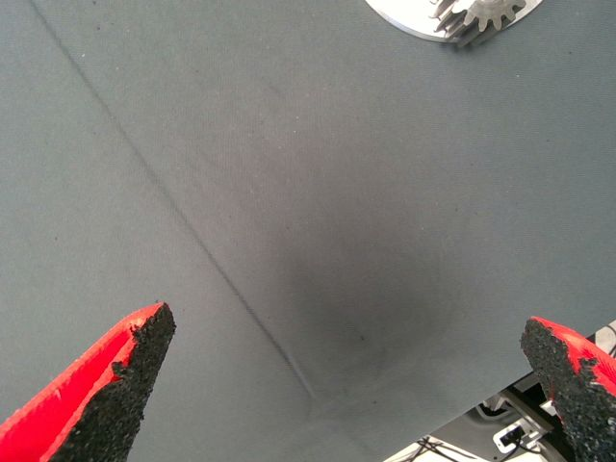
The nearer to the camera, of the spot at 428,375 and the mounted gear seen at 481,14, is the mounted gear seen at 481,14.
The direct distance between the spot at 269,37 and the mounted gear seen at 481,14 works out to 11.4 cm.
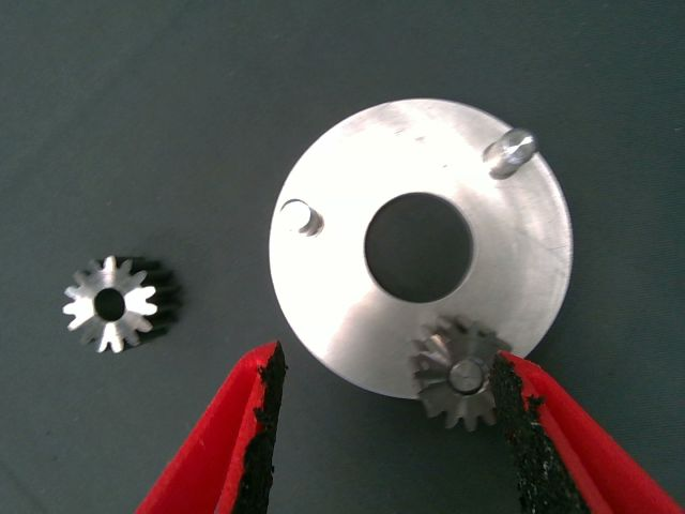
The direct distance between the spot at 405,190 and the loose gear seen at 112,304 works out to 13.9 cm.
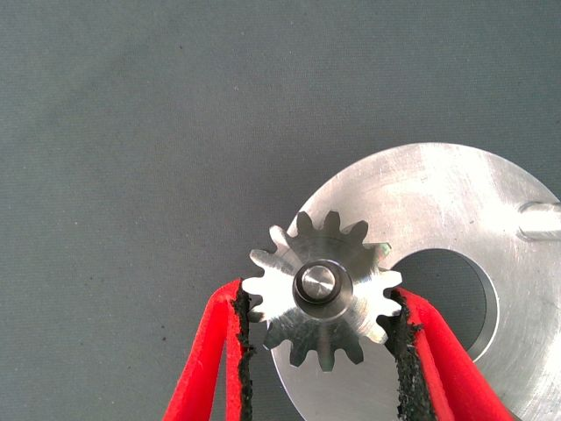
The direct distance between the pin seen at 318,282 and the spot at 178,396 works out to 4.0 cm.
